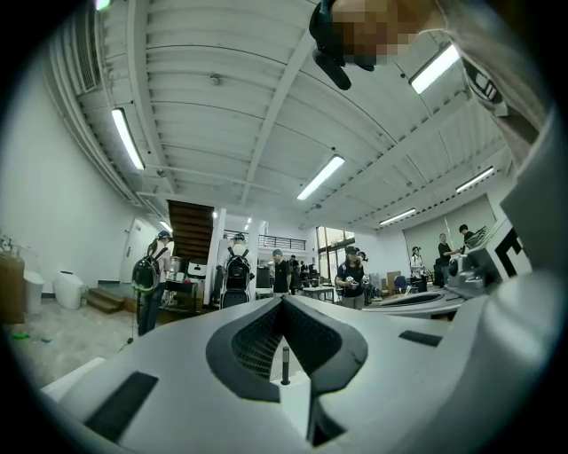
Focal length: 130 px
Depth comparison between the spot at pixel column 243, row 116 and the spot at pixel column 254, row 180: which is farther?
The spot at pixel column 254, row 180
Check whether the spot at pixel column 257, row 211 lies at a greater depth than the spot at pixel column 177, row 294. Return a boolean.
True
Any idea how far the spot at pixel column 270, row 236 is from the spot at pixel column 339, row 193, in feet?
12.0 ft
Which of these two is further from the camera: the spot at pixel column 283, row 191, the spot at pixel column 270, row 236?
The spot at pixel column 270, row 236
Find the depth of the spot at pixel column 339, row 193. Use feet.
9.0 ft
